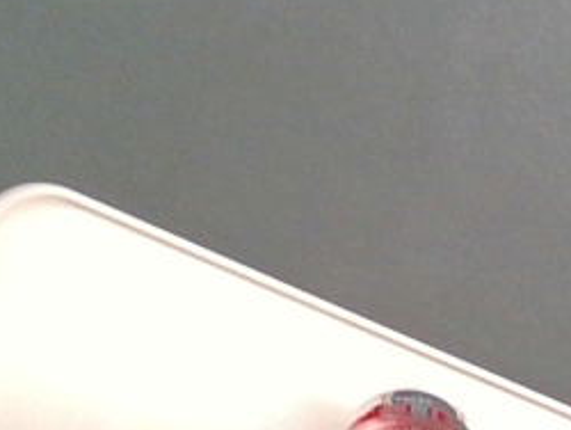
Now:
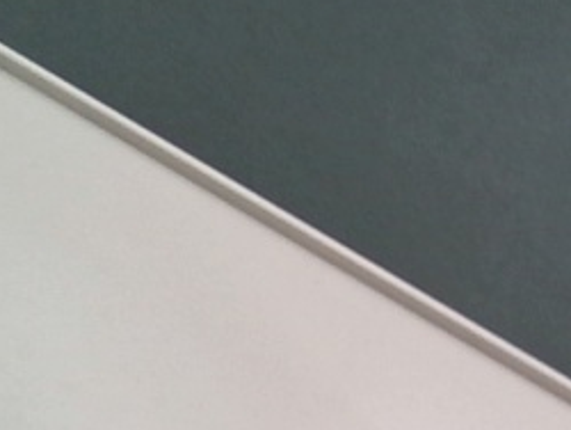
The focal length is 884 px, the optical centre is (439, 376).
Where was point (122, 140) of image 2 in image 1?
[188, 255]
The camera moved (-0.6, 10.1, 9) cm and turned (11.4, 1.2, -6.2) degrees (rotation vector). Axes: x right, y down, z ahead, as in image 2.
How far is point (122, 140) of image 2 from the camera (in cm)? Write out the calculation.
Same point in image 1: (188, 255)
Lens distortion: small
With the camera's turn undone = (188, 255) rotated by (-11.4, -1.2, 6.2) degrees = (176, 404)
Disparity in y = 404 − 140 = 264 px
Pixels from centre = 404 − 376 = 28 px
Depth = (focal length × move down − pixels from centre × move ahead) / disparity = (884 × 10.1 − 28 × 9) / 264 = (8928.4 − 252) / 264 = 8676.4 / 264 = 32.9 cm
